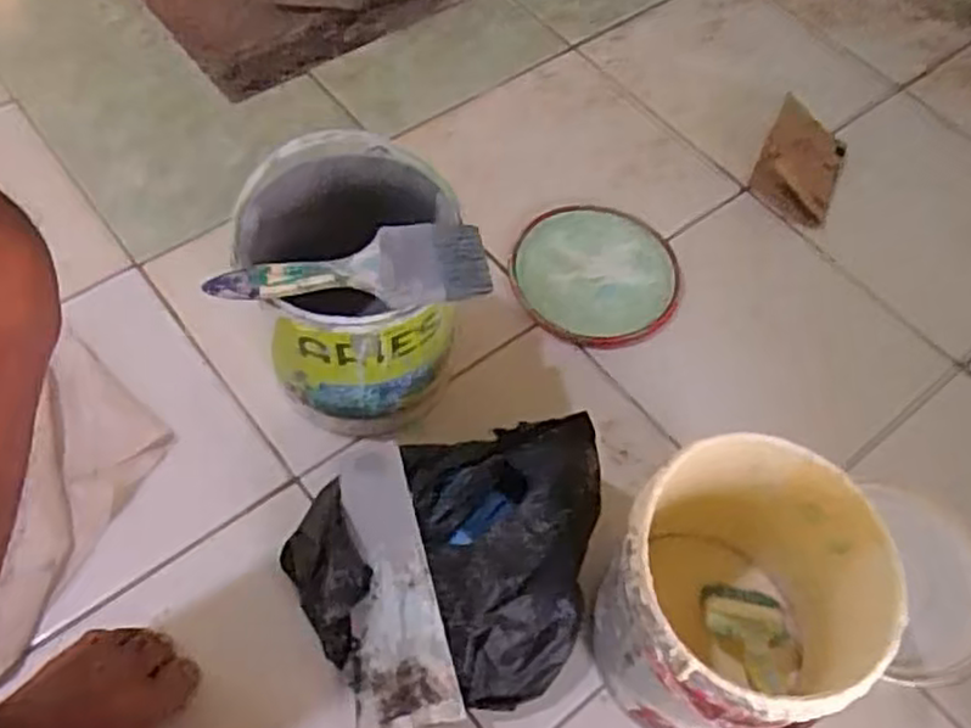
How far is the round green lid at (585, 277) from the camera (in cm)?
88.8
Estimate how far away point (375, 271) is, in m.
0.64
